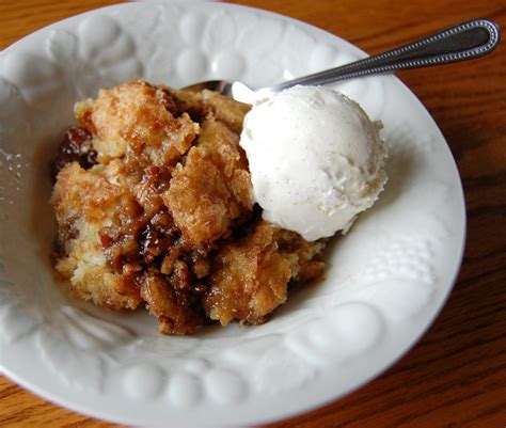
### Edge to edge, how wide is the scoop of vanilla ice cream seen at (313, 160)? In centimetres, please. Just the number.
6

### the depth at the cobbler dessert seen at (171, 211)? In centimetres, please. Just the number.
35

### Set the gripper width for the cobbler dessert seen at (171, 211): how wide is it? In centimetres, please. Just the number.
12

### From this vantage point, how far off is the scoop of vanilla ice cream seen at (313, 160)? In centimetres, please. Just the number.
36

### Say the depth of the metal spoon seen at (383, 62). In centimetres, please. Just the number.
40

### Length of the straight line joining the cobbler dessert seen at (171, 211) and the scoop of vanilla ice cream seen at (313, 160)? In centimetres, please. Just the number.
6

